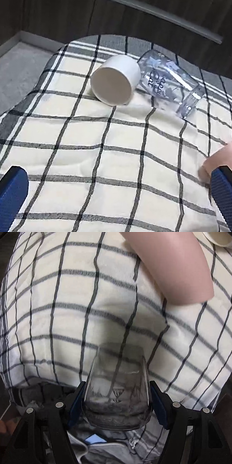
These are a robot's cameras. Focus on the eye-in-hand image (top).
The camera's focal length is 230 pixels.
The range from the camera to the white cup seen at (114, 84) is 33.9 centimeters.
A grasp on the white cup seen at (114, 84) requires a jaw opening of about 6.5 centimeters.
